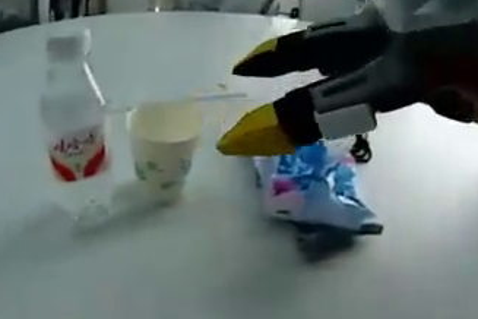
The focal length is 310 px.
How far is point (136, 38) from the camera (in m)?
0.57
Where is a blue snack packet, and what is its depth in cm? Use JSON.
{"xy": [317, 192], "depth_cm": 29.5}
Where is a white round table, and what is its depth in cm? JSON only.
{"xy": [193, 302], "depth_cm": 24.0}
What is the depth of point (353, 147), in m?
0.44
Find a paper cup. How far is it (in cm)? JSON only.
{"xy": [164, 144], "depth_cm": 25.4}
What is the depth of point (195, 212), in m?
0.30
